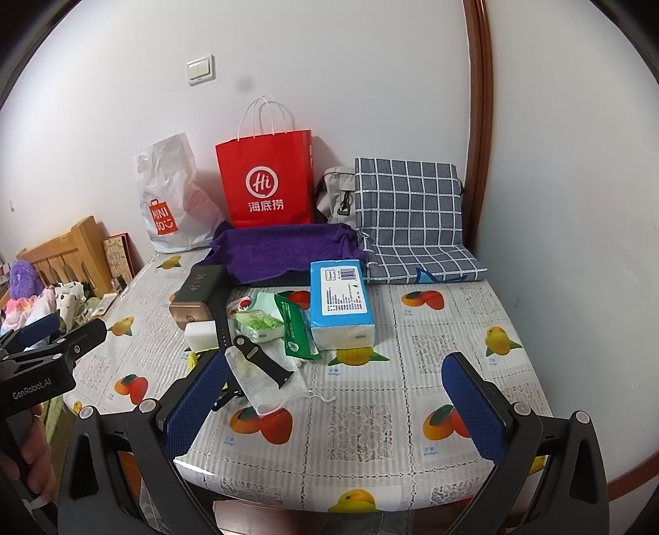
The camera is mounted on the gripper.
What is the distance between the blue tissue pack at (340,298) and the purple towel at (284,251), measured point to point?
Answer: ~27.3 centimeters.
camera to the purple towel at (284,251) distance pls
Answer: ~60.1 centimeters.
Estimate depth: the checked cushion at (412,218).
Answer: ~57.1 centimeters.
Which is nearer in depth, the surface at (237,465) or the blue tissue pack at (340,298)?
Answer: The surface at (237,465).
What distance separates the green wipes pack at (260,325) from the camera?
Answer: ~34.9 centimeters.
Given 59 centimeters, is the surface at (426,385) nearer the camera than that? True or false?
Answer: True.
